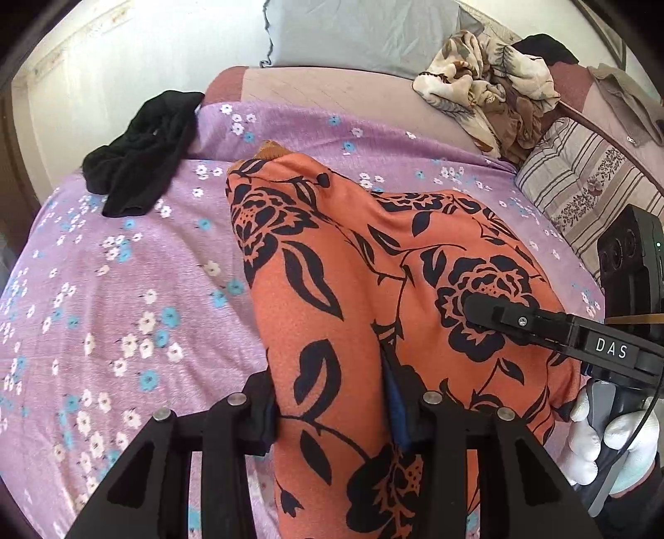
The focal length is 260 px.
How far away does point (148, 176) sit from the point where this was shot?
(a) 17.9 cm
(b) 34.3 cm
b
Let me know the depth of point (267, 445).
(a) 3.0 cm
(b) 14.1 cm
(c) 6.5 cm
c
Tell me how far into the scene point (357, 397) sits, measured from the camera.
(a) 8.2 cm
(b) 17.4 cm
a
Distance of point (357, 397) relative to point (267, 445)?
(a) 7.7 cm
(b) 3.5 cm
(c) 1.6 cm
b
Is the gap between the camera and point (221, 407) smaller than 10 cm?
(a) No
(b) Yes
b
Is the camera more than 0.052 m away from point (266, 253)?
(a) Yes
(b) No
a
